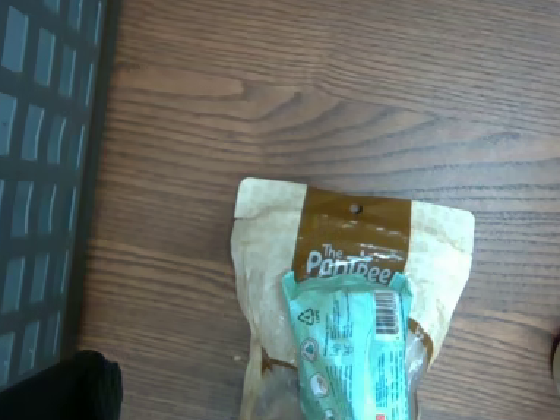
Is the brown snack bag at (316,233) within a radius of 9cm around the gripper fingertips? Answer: No
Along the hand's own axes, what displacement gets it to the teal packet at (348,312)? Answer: Right: 0.4cm, down: 9.5cm, forward: 14.3cm
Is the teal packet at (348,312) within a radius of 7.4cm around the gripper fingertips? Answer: No
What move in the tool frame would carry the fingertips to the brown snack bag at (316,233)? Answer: Left: 1.5cm, down: 6.8cm, forward: 18.6cm
